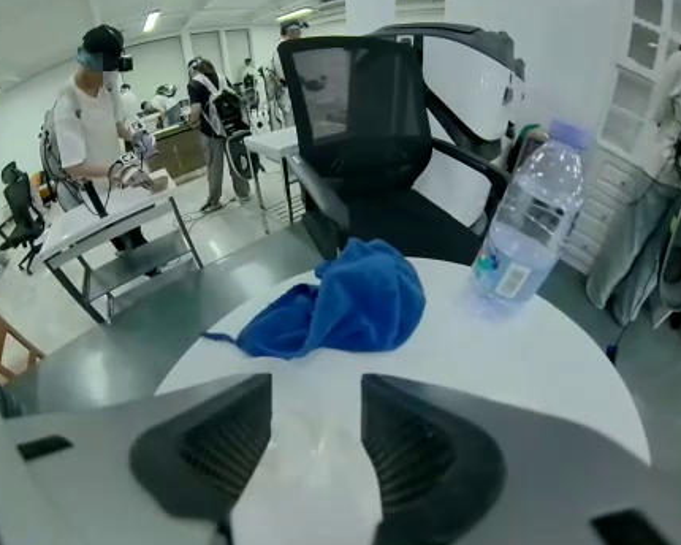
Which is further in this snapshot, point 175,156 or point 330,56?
point 175,156

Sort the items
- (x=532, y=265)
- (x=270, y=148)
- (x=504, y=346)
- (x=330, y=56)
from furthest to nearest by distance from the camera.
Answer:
(x=270, y=148) → (x=330, y=56) → (x=504, y=346) → (x=532, y=265)

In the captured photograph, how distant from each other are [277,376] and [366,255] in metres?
0.146

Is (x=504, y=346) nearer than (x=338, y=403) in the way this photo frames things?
No

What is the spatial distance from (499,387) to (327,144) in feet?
2.195

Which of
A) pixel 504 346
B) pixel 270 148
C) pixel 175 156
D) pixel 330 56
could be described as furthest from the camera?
pixel 175 156

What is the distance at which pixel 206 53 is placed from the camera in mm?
3608

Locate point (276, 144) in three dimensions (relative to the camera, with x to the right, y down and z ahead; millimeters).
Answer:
(-356, -728, 1214)

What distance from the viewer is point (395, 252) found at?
0.903 ft

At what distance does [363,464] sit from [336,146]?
27.95 inches

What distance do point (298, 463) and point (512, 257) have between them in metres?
0.234

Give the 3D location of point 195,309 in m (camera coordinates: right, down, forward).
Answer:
(-0.695, 0.190, 1.025)

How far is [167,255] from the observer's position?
104.7 centimetres

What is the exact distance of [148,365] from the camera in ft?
2.589

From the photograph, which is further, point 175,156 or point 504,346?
point 175,156

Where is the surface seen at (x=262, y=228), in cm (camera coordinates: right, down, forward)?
(-60.1, -33.4, 174.6)

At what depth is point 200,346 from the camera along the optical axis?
0.210 meters

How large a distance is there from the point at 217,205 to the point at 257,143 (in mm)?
1098

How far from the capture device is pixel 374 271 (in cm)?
22.4

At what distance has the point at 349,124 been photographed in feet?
2.092

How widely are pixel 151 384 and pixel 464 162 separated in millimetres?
1390

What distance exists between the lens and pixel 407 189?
2.931ft

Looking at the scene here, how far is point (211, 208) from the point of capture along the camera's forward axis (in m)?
2.046
